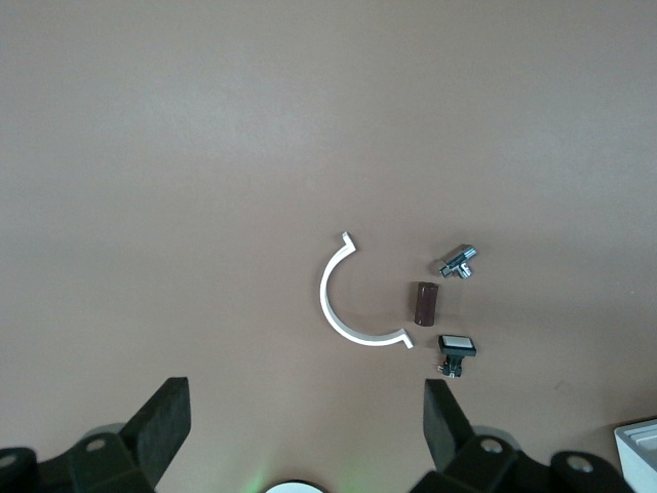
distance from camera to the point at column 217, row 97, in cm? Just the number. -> 57.1
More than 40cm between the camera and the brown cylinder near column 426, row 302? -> yes
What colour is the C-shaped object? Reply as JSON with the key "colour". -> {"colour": "white"}
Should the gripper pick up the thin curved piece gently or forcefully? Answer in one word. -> Gently
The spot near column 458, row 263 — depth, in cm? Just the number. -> 57.2
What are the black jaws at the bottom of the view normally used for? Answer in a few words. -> Gripping and picking up objects
